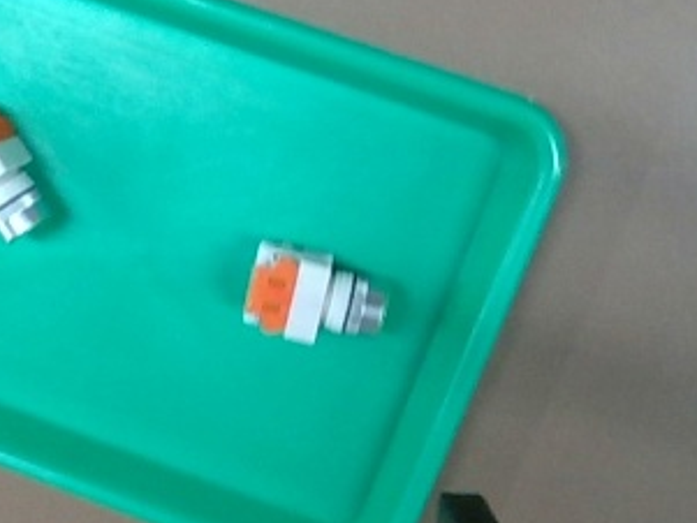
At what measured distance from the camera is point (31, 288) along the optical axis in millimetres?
439

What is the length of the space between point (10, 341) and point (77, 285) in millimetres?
48

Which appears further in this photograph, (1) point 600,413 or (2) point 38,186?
(1) point 600,413

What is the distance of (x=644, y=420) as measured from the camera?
0.455m

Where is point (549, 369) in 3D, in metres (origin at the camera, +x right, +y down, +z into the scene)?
(0.094, 0.051, 0.449)

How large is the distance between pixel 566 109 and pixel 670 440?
0.169 m

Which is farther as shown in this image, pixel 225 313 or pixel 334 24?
pixel 225 313

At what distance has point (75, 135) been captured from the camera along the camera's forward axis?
42.0 cm

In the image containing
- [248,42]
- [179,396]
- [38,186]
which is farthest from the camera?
[179,396]

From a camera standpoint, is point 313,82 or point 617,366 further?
point 617,366

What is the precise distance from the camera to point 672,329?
443 millimetres

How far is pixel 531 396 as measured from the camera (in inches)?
17.82

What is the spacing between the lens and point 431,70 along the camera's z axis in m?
0.390

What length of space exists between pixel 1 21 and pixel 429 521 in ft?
1.068

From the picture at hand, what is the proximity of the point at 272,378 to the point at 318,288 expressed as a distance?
6.9cm

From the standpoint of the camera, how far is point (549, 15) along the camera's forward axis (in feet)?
1.333

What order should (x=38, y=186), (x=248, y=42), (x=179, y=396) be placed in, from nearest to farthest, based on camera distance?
(x=248, y=42), (x=38, y=186), (x=179, y=396)

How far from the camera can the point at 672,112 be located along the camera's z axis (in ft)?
1.369

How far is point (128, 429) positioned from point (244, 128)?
167 mm

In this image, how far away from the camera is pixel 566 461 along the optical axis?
461 mm

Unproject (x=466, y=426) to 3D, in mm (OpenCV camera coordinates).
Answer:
(56, 80, 457)

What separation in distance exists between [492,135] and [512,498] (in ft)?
0.598

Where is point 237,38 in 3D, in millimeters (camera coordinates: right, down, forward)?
(-51, -101, 399)
